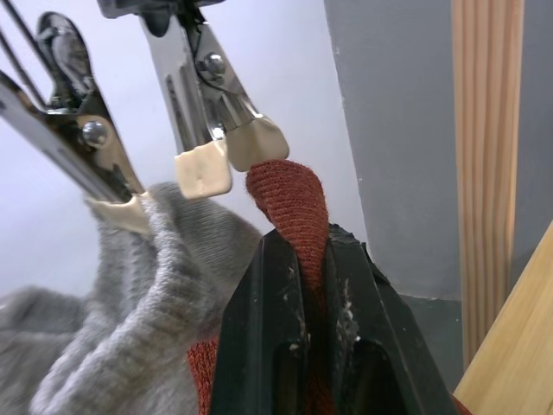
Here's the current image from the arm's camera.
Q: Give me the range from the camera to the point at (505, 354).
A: 22 centimetres.
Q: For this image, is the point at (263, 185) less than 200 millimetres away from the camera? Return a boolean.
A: True
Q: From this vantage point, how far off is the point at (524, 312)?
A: 24 centimetres.
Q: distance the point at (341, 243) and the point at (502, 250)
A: 35 centimetres.
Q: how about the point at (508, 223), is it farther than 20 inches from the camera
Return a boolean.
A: False
